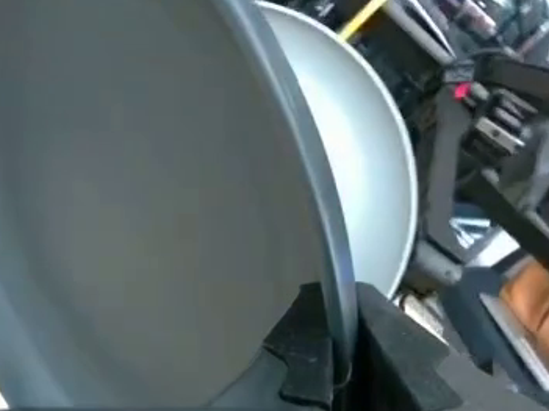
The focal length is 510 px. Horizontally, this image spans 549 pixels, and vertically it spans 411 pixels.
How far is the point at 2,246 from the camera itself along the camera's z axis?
0.184m

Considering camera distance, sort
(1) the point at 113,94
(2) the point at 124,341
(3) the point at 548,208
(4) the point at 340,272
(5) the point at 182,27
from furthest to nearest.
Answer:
(3) the point at 548,208
(2) the point at 124,341
(1) the point at 113,94
(5) the point at 182,27
(4) the point at 340,272

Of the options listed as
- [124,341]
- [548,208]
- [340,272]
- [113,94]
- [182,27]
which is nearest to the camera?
[340,272]

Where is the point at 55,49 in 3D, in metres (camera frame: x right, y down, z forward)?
(-0.061, -0.043, 0.141)

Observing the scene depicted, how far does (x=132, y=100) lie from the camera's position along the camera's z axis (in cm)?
13.0

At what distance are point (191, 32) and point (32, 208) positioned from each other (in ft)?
0.331

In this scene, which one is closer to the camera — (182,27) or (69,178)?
(182,27)

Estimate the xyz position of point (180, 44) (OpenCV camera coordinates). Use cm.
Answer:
(-2.1, -3.5, 11.1)

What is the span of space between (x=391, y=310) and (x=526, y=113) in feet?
1.158

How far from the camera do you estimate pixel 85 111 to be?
14.4 centimetres

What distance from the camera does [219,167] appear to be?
0.118 m

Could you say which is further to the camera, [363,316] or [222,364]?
[222,364]

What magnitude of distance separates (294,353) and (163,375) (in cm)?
9.6

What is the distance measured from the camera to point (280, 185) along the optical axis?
10.6cm

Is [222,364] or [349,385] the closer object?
[349,385]

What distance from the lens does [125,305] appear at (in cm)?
15.9

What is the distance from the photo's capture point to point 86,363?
6.85 inches

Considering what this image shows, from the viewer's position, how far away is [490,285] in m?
1.630

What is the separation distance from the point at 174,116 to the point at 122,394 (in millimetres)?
97

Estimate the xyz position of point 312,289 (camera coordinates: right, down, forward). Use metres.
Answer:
(0.007, 0.017, 0.099)

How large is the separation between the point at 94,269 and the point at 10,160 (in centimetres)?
4.9

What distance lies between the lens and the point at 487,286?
1.600 m

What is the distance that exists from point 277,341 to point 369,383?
0.016 meters
